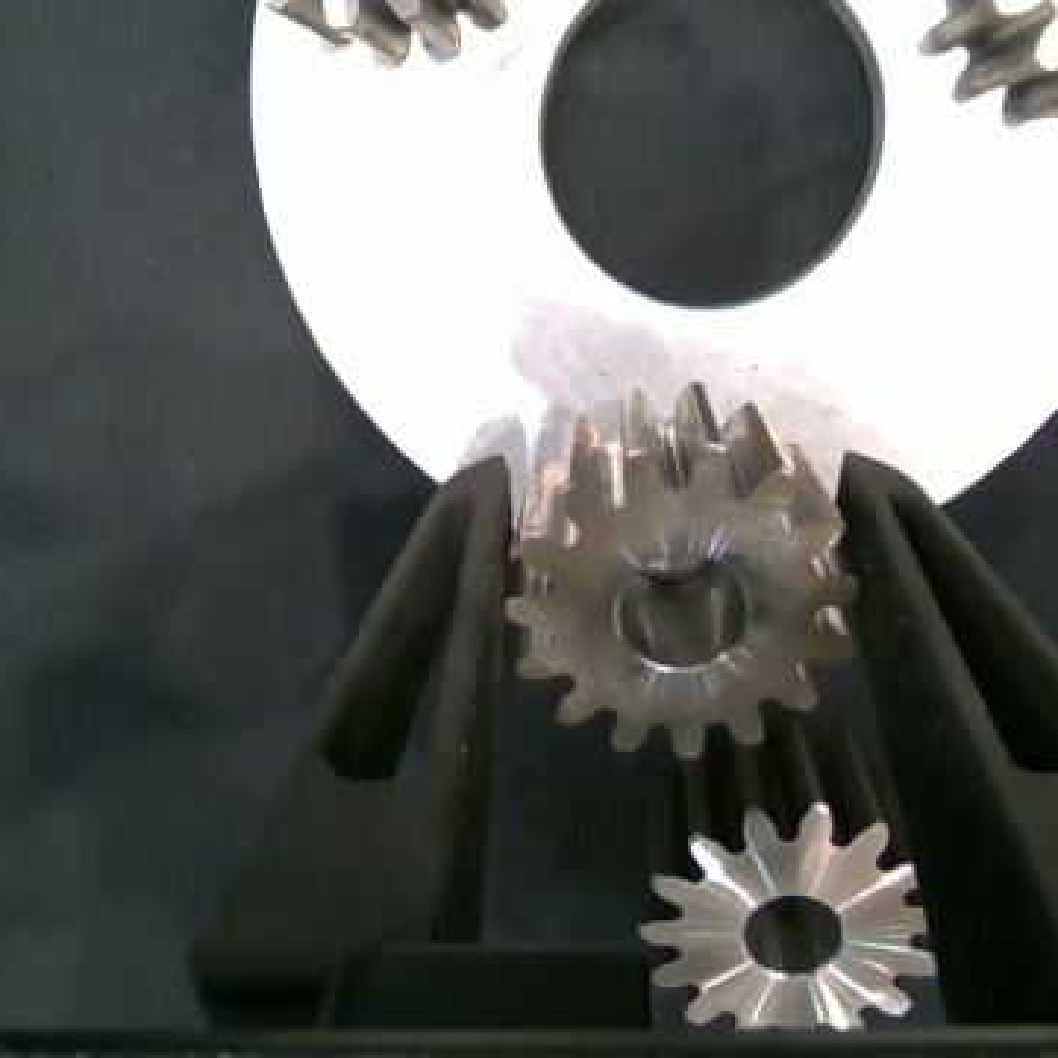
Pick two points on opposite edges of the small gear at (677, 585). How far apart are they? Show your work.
Actual size ≈ 4.5 cm
Edge pixels: (639, 393), (706, 727)
Size in pixels = sqrt((706 - 639)^2 + (727 - 393)^2) = 341 px
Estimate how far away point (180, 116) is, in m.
0.15
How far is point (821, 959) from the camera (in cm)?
15.6
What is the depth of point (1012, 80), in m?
0.12
